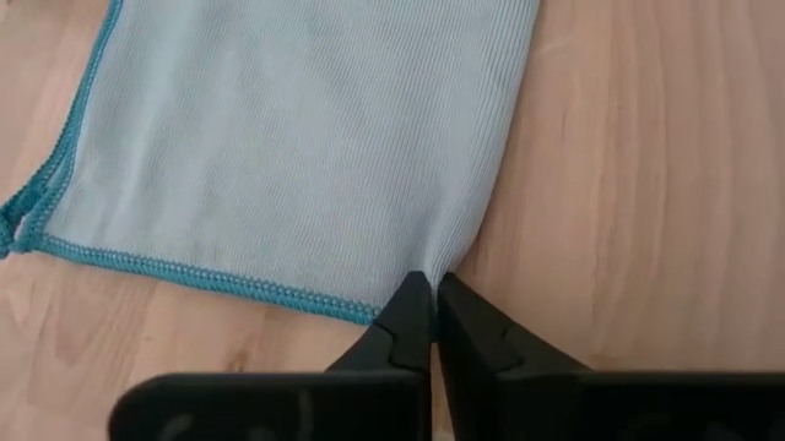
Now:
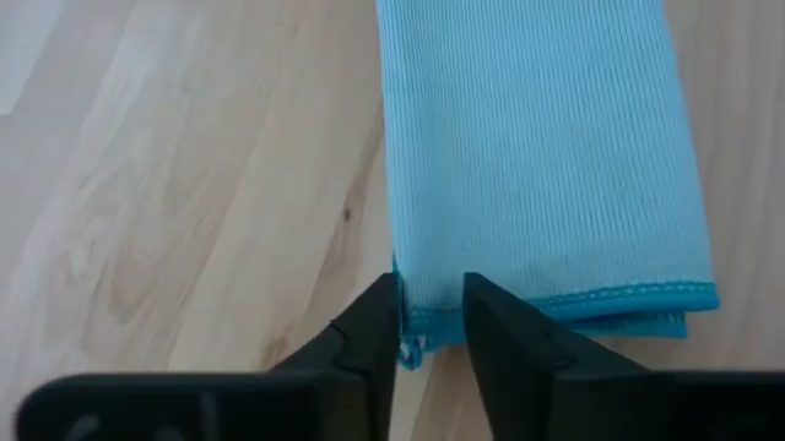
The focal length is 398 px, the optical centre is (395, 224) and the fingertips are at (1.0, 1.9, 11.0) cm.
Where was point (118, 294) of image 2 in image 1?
[64, 336]
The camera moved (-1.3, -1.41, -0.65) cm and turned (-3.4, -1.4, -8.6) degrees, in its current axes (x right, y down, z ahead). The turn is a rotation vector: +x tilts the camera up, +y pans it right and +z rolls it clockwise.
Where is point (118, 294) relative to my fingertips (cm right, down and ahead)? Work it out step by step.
Same point in image 1: (64, 336)
Lens distortion: small
With the camera's turn undone = (64, 336) rotated by (3.4, 1.4, 8.6) degrees = (73, 261)
Disparity in x = 73 - 118 = -45 px
Pixels from centre = 73 - 395 = -322 px
Depth = (focal length · move right - pixels from centre · move ahead) / disparity = (398 · (-1.3) - (-322) · (-0.65)) / (-45) = (-517.4 - 209.3) / (-45) = -726.7 / (-45) = 16.1 cm
Right of the camera ≈ -11.4 cm
Down from the camera ≈ 2.9 cm
From the fingertips = (right, down, depth) - fingertips = (-11.4, 2.9, 16.1) - (1.0, 1.9, 11.0) = (-12.4, 1.0, 5.1) cm
Would the fingertips close on that exact spot? no
